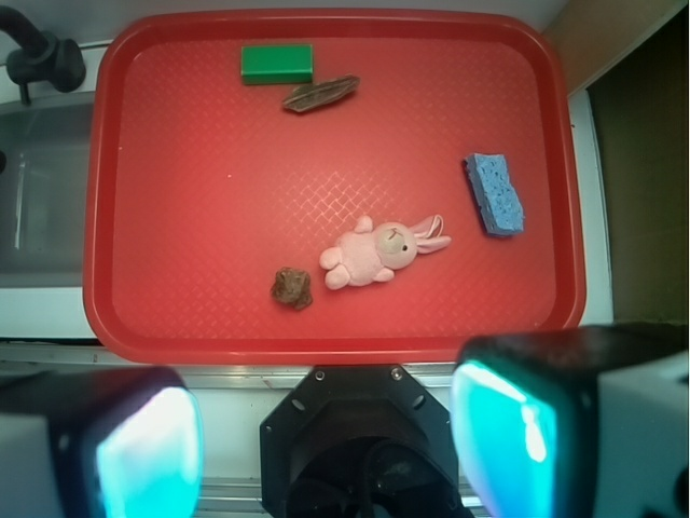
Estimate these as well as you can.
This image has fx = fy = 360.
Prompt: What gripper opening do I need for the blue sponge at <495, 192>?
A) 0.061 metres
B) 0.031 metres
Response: B)

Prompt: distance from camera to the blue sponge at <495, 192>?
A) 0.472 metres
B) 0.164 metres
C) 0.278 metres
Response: C)

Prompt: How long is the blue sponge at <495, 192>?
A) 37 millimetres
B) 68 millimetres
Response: B)

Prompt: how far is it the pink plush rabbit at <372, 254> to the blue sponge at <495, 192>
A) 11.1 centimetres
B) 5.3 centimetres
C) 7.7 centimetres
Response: A)

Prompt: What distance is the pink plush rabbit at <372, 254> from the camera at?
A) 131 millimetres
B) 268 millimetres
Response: B)

